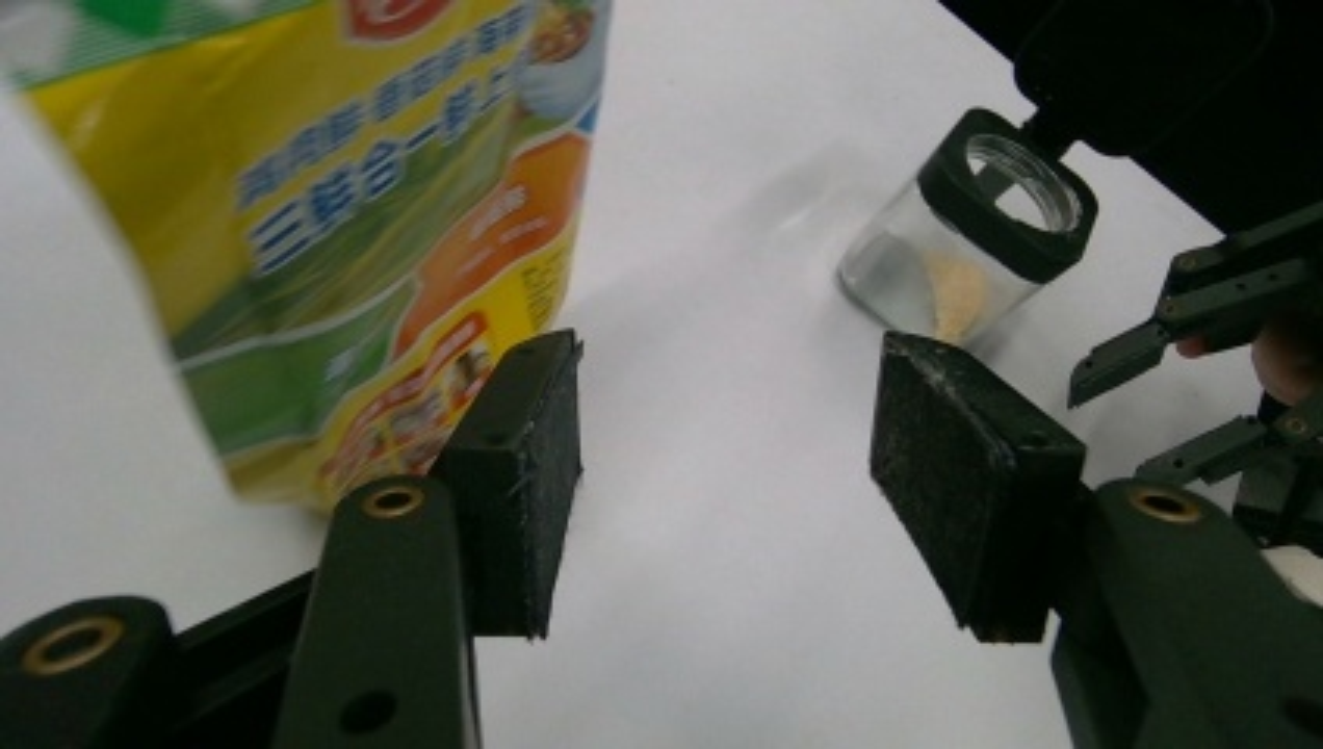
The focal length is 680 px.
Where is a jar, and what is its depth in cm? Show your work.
Pixel: (968, 235)
Edges: (905, 186), (1029, 295)
Size in pixels = sqrt((1029 - 905)^2 + (295 - 186)^2) = 165 px
Actual size ≈ 7.0 cm
Distance from the camera = focal length * actual size / size in pixels = 680 * 7.0 / 165 = 28.8 cm
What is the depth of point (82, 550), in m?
0.18
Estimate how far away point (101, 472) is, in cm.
19.3
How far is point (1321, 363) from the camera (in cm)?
26.2
